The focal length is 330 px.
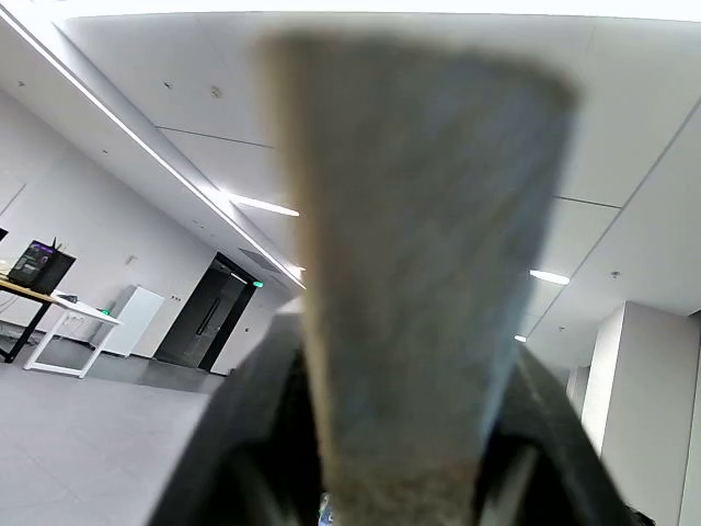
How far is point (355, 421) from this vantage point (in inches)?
2.16

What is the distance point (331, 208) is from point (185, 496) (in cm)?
4.4

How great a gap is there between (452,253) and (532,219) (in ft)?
0.038

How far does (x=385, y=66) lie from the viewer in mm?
37

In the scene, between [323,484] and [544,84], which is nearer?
[544,84]

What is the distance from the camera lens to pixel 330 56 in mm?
36

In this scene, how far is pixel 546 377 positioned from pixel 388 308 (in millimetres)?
37

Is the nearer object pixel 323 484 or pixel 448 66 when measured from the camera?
pixel 448 66

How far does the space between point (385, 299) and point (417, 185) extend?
0.016 metres

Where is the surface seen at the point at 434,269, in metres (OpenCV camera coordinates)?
(0.010, -0.001, 0.046)

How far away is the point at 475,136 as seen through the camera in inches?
1.61

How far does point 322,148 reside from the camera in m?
0.040

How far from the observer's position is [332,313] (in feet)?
0.160

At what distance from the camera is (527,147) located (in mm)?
41

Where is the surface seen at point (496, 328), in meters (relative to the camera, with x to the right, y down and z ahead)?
(0.020, 0.007, 0.050)

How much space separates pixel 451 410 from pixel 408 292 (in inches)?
0.87

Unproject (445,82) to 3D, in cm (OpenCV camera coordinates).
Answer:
(1.0, -2.3, 3.8)

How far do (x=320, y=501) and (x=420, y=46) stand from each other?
7.4 centimetres

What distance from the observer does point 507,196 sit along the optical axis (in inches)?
1.70

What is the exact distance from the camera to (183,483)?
4.7 centimetres

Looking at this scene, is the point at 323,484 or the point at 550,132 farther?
the point at 323,484
